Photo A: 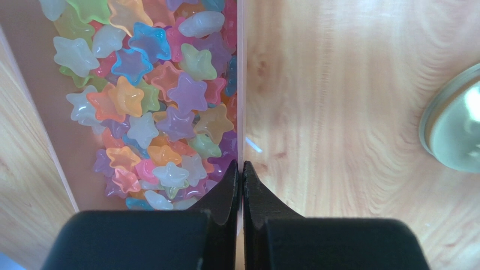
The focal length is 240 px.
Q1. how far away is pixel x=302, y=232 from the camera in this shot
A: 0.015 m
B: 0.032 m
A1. B

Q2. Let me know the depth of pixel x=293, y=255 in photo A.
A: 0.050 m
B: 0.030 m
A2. B

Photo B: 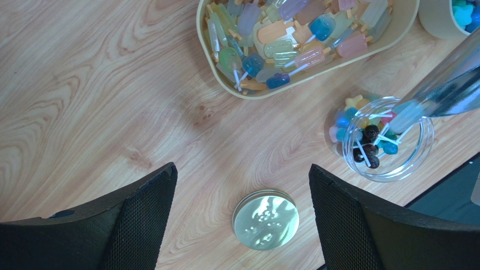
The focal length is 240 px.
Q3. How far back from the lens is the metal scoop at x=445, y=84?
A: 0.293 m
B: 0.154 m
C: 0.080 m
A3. B

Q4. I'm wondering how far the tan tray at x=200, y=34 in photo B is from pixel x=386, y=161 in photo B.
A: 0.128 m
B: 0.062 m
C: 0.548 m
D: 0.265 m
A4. D

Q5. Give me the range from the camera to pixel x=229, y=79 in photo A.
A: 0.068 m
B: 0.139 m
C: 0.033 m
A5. B

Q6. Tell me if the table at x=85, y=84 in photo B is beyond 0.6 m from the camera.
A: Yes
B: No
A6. B

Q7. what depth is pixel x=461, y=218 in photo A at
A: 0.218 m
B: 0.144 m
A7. A

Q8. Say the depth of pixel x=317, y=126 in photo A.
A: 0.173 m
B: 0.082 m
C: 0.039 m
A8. A

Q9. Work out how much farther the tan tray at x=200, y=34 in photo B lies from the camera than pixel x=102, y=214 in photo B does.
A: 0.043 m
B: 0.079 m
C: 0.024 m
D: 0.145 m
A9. D

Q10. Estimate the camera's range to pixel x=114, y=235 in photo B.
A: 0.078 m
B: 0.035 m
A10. A

